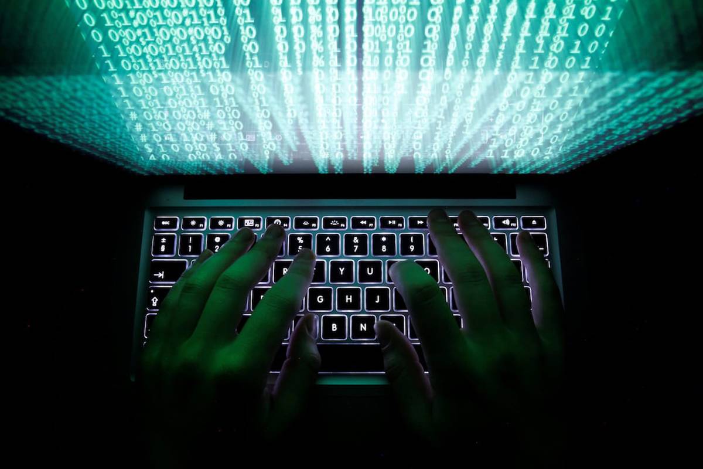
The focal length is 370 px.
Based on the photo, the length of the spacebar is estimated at 94 mm.
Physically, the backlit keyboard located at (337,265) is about 272 mm in length.
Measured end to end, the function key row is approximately 269 mm.
